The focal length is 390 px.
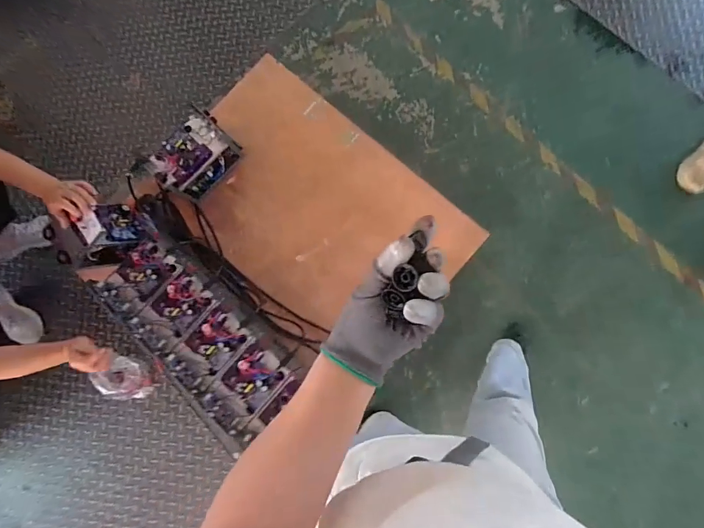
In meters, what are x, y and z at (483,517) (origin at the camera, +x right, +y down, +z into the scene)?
(0.074, 0.141, 0.216)

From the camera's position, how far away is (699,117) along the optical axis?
1.250 metres

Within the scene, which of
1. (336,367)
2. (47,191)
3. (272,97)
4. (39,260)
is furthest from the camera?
(39,260)

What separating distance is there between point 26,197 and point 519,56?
5.807ft

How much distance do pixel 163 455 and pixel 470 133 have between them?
1.463 meters

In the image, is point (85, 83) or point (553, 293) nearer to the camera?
point (553, 293)

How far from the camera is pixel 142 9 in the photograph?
1.555 metres

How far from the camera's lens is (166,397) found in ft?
4.141

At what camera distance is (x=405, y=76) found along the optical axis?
1.378 m

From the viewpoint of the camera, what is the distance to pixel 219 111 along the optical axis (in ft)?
4.207

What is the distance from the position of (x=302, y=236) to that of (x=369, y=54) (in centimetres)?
72.7

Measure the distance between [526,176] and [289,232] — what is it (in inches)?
31.98

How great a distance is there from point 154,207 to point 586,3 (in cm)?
162.4

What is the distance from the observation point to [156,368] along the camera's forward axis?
123.7cm

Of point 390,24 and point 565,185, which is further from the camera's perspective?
point 390,24

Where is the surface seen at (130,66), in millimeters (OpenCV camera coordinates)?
(-850, -760, 1498)

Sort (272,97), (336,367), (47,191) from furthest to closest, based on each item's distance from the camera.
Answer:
(272,97) > (47,191) > (336,367)

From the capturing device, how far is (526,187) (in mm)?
1270

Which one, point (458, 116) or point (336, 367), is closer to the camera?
point (336, 367)

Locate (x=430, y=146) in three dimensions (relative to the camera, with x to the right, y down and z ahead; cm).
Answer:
(27.8, -41.1, 133.5)

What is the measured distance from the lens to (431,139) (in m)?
1.335

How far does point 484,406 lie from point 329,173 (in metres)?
0.831

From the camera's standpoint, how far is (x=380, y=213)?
4.052 ft
